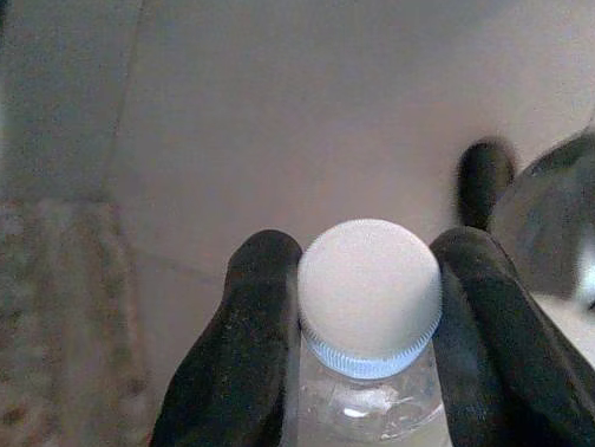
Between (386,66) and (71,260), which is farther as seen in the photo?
(71,260)

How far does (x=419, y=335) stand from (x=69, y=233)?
0.69m

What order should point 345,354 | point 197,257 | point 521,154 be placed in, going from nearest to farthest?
point 345,354, point 521,154, point 197,257

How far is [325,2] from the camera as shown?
0.58 metres

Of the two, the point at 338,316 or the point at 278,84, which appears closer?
the point at 338,316

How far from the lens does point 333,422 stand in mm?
109

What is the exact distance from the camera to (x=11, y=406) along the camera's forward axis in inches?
29.82

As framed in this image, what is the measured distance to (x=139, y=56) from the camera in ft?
2.10

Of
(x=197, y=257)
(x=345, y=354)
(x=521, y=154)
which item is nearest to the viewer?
(x=345, y=354)

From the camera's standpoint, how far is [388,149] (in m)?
0.58

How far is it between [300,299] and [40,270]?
28.42 inches

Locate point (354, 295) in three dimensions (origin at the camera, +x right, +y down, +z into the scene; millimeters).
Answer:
(10, 13, 85)

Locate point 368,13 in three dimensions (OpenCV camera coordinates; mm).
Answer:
(87, -252, 569)

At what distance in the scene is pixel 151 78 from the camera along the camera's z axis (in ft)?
2.10

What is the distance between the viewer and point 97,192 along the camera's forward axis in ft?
2.25

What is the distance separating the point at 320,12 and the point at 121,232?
39.5 cm

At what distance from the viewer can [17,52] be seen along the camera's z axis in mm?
681

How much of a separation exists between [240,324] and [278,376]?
1.1cm

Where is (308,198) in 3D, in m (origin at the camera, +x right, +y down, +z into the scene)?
(0.016, -0.032, 0.614)

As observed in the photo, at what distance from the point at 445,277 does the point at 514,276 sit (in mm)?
13

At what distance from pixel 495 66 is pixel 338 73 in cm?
18.7

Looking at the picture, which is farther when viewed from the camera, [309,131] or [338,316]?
[309,131]

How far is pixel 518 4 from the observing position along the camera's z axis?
0.53 meters
